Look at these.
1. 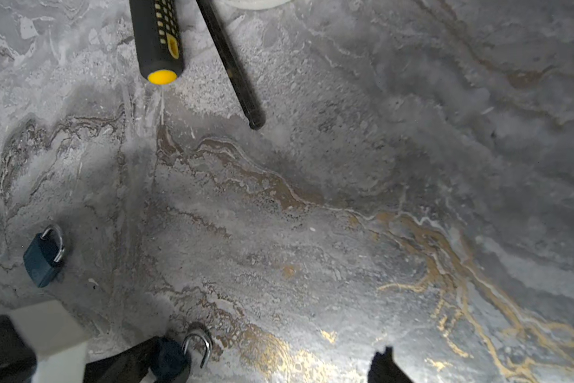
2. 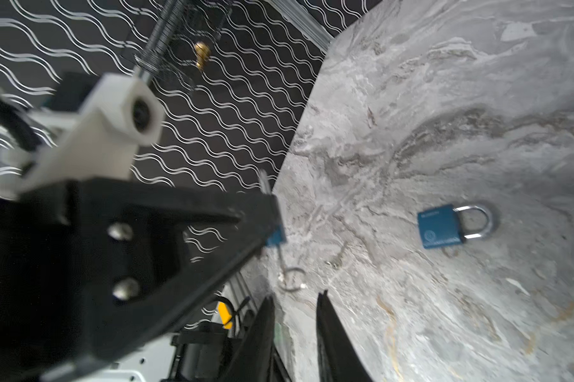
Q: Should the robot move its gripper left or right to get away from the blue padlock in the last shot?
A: left
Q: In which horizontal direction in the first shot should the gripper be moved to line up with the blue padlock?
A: left
